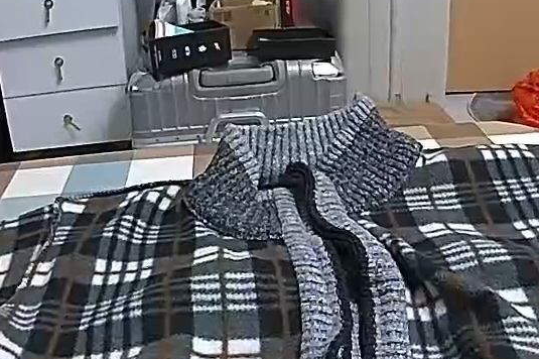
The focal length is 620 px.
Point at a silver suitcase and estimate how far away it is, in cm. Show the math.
Position in the image: (191, 106)
Opposite edges: (132, 113), (345, 78)
Size in the image = sqrt((345 - 132)^2 + (113 - 78)^2) = 216 px
Physical size: about 45.8 cm
Distance = focal length * physical size / size in the image = 620 * 45.8 / 216 = 131.5 cm
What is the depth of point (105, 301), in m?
0.40
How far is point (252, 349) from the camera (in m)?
0.35
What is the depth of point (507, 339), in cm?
32.7
